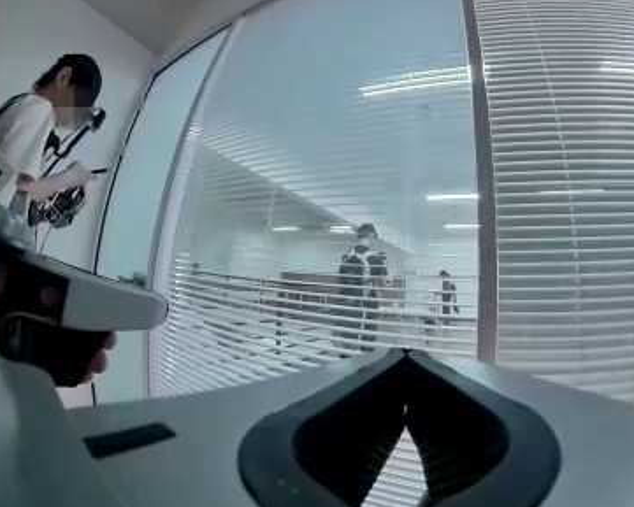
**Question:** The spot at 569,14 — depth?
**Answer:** 295 mm

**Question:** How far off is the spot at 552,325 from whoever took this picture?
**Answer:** 314 mm

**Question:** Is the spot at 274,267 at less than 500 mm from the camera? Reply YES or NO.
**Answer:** NO

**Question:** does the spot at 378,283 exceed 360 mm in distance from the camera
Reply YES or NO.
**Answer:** YES

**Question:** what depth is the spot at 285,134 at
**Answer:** 721 mm

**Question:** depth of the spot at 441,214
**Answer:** 453 mm

